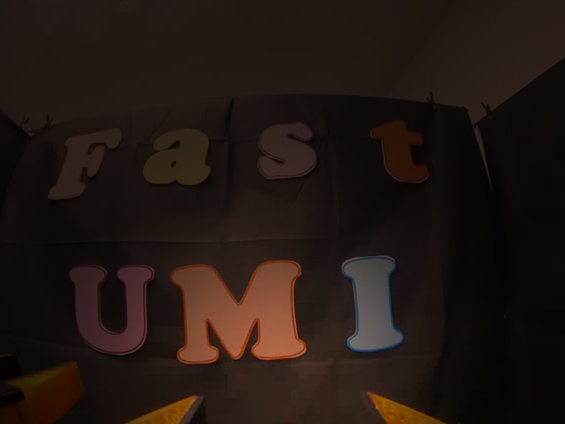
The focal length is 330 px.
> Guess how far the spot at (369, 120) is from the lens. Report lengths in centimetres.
113.3
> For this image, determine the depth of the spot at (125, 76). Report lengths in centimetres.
201.8
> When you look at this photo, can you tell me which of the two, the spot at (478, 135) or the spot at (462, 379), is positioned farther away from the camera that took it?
spot at (478, 135)
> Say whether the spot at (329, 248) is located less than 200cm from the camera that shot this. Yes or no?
Yes.
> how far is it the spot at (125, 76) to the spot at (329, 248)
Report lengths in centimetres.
210.5
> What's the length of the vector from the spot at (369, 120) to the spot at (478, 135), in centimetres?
48.8
